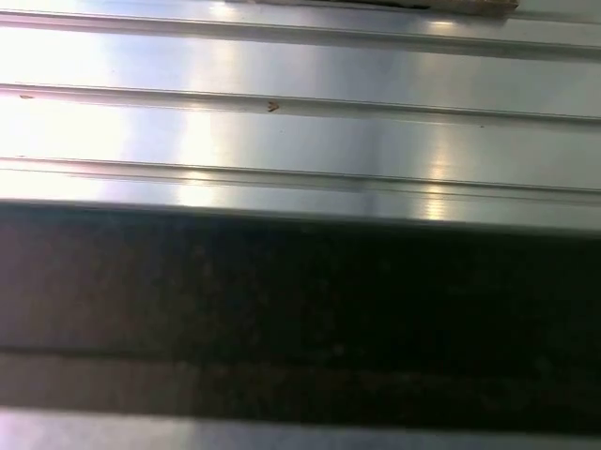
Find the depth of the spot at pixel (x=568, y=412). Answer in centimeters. roughly 13.7 centimeters
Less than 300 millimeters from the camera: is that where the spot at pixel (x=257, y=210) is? yes
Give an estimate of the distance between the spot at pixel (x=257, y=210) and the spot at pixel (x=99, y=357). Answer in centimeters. roughly 9.7 centimeters
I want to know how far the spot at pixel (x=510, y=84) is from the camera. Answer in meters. roughly 0.205 meters
